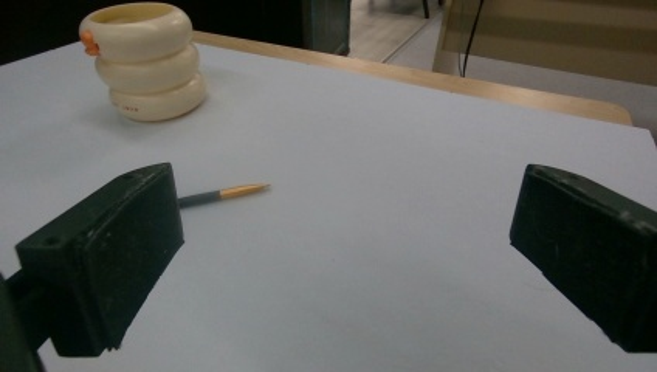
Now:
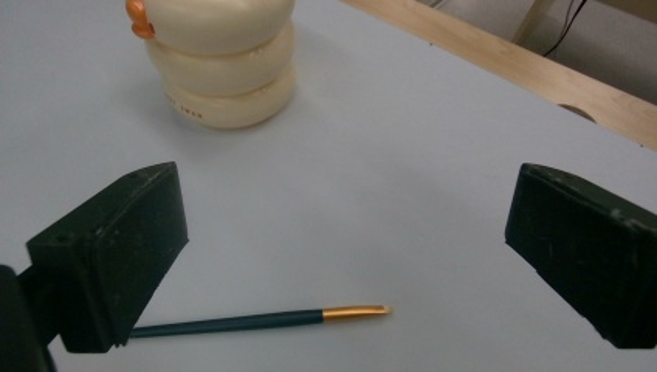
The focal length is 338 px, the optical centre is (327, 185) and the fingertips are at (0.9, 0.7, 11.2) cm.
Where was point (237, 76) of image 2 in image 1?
[158, 76]
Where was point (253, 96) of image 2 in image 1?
[172, 93]
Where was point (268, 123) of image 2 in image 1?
[188, 116]
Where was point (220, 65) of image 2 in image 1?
[145, 69]
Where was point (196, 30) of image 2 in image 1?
[125, 43]
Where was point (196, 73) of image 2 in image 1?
[129, 76]
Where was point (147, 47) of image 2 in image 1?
[96, 65]
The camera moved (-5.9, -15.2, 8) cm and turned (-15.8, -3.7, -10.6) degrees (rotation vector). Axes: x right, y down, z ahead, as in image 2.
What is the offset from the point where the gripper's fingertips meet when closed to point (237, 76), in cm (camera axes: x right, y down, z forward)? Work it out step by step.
In image 1: (158, 76)
Lens distortion: small
Corrected for the turn = (158, 76) rotated by (15.8, 3.7, 10.6) degrees = (196, -67)
Disparity in y = -67 − 76 = -143 px
Pixels from centre = -67 − 185 = -252 px
Depth = (focal length × move down − pixels from centre × move ahead) / disparity = (338 × (-15.2) − (-252) × 8) / (-143) = (-5137.6 − (-2016)) / (-143) = -3121.6 / (-143) = 21.8 cm
Right of the camera = (x − centre x) × depth / focal length = (237 − 327) × 21.8 / 338 = -5.8 cm
Down from the camera = (y − centre y) × depth / focal length = (76 − 185) × 21.8 / 338 = -7.0 cm
From the fingertips = (right, down, depth) − fingertips = (-5.8, -7.0, 21.8) − (0.9, 0.7, 11.2) = (-6.7, -7.7, 10.6) cm
Between the fingers? no
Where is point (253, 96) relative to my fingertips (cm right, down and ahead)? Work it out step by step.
In image 1: (172, 93)
Lens distortion: small
Corrected for the turn = (172, 93) rotated by (15.8, 3.7, 10.6) degrees = (209, -43)
Disparity in y = -43 − 96 = -139 px
Pixels from centre = -43 − 185 = -228 px
Depth = (focal length × move down − pixels from centre × move ahead) / disparity = (338 × (-15.2) − (-228) × 8) / (-139) = (-5137.6 − (-1824)) / (-139) = -3313.6 / (-139) = 23.8 cm
Right of the camera = (x − centre x) × depth / focal length = (253 − 327) × 23.8 / 338 = -5.2 cm
Down from the camera = (y − centre y) × depth / focal length = (96 − 185) × 23.8 / 338 = -6.3 cm
From the fingertips = (right, down, depth) − fingertips = (-5.2, -6.3, 23.8) − (0.9, 0.7, 11.2) = (-6.1, -7.0, 12.6) cm
Between the fingers? no
